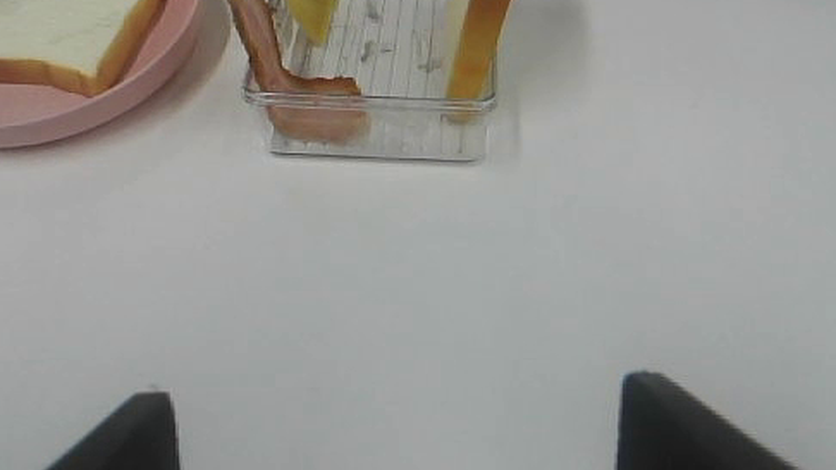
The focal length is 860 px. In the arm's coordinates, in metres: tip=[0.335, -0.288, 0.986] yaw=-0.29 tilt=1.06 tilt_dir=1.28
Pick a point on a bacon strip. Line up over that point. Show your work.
Bacon strip: pixel (334, 124)
Where the gripper would land: below the image
Error right in the image ≈ -0.018 m
Error up in the image ≈ 0.281 m
Image right, in the arm's axes = (cos(yaw), sin(yaw)) = (cos(-0.29), sin(-0.29)) = (0.958, -0.286)
Image up, in the arm's axes = (-sin(yaw), cos(yaw)) = (0.286, 0.958)
Move = error right * image right + error up * image up = -0.018 * (0.958, -0.286) + 0.281 * (0.286, 0.958) = (0.063, 0.274) m
New position = tip + move = (0.335, -0.288) + (0.063, 0.274) = (0.398, -0.014) m
Distance to move = sqrt(0.063^2 + 0.274^2) = 0.281 m
Lined up already (within 0.02 m)? 0.281 >= 0.02, so no
